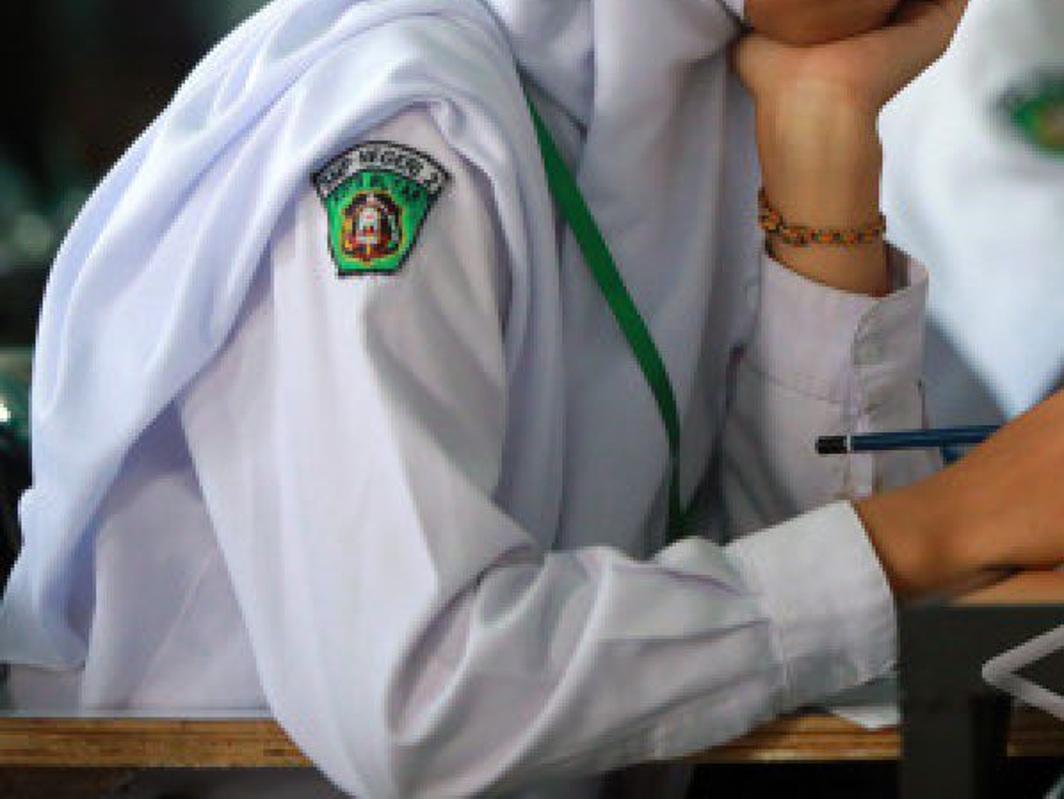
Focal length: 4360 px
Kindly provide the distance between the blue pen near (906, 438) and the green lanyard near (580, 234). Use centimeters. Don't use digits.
Seventeen centimetres
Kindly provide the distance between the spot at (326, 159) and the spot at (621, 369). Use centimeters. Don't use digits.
Twenty centimetres
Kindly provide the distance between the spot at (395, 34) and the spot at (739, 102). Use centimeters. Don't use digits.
Twenty-four centimetres
